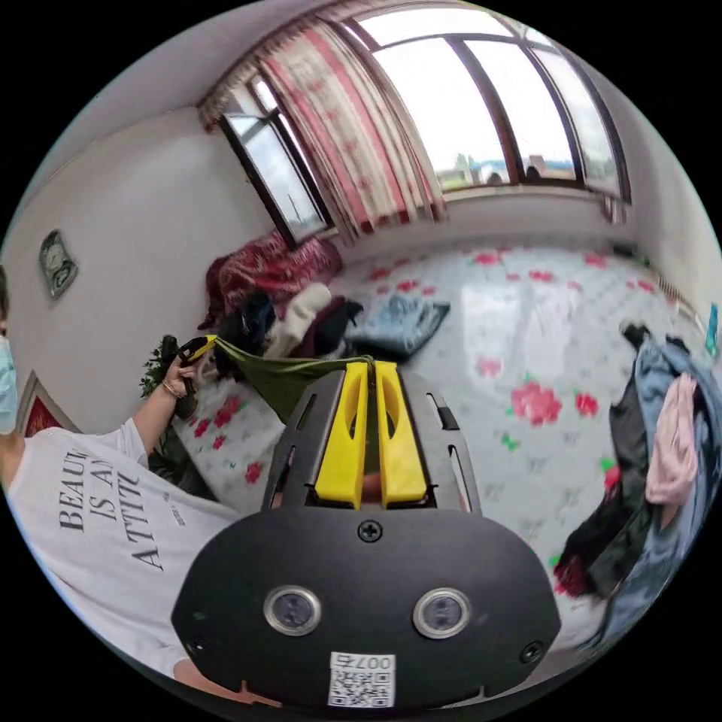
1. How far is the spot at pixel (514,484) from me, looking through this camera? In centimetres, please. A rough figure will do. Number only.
33
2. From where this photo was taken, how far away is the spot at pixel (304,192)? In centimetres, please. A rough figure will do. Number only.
152
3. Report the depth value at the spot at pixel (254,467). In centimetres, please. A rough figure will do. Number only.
62
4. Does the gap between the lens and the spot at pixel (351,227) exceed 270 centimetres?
No.
